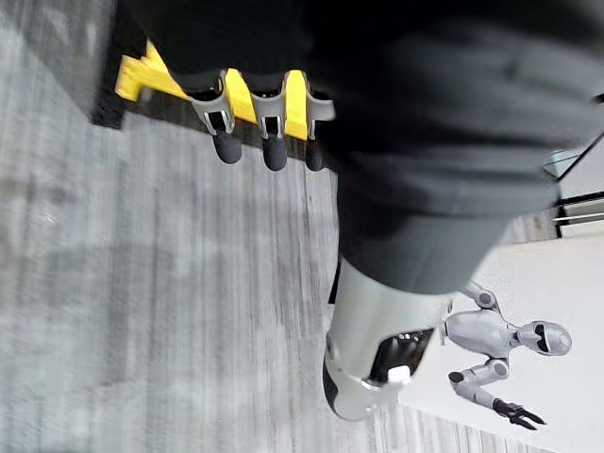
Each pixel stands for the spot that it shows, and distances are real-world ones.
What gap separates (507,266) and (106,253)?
0.84 metres

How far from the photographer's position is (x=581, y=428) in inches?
20.84

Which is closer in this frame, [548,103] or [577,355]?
[548,103]

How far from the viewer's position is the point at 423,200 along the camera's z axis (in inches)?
2.39

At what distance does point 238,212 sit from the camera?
2.172 feet

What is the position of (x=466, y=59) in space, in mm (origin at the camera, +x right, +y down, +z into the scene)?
(25, -28, 45)

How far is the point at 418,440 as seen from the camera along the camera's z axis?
85.3 centimetres

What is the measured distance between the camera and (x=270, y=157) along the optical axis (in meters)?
0.18

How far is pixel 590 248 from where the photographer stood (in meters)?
0.55

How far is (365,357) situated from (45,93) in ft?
2.21

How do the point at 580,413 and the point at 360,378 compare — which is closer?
the point at 360,378

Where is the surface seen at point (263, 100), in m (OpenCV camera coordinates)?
(-0.022, -0.063, 0.134)

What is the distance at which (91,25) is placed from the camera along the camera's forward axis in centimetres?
52.9

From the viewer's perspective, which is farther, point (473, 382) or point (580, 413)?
point (473, 382)

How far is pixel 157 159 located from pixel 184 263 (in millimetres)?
216

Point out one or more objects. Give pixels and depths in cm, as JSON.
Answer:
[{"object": "ribbed cover", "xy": [424, 112], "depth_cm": 5.2}]

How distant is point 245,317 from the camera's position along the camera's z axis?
2.052ft
